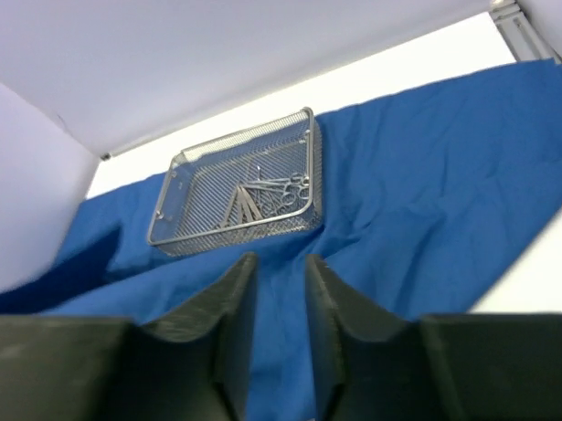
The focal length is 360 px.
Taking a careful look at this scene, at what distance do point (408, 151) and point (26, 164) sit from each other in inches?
38.25

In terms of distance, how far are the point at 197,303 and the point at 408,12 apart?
0.85 metres

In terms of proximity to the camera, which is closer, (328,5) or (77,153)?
(328,5)

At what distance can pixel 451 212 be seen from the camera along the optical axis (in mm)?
516

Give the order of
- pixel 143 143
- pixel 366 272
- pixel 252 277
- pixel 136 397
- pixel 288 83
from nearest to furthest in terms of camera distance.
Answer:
1. pixel 136 397
2. pixel 252 277
3. pixel 366 272
4. pixel 288 83
5. pixel 143 143

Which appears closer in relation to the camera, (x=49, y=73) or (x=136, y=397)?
(x=136, y=397)

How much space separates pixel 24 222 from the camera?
92.5 centimetres

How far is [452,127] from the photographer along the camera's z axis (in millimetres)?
591

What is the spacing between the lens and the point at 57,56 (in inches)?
34.64

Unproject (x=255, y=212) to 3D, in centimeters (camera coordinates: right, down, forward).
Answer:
(-4.9, 0.4, 69.2)

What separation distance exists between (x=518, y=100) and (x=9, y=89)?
1.19 metres

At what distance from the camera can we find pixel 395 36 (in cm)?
79.5

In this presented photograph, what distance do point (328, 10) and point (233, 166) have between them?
0.39 m

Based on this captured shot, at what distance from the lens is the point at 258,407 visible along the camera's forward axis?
1.623 feet

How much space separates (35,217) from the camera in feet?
3.12

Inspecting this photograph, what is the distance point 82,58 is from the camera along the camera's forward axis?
2.901 ft

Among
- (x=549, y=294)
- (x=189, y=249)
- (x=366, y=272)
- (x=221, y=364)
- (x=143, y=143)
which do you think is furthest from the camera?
(x=143, y=143)

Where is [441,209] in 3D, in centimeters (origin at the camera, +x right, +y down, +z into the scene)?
(23.6, -0.1, 52.5)

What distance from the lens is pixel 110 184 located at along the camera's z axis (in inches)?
41.19

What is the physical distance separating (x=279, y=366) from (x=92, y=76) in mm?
856

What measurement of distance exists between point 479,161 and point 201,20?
0.64 metres

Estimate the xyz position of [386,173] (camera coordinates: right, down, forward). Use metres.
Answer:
(0.177, -0.063, 0.605)

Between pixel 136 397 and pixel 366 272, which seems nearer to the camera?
pixel 136 397
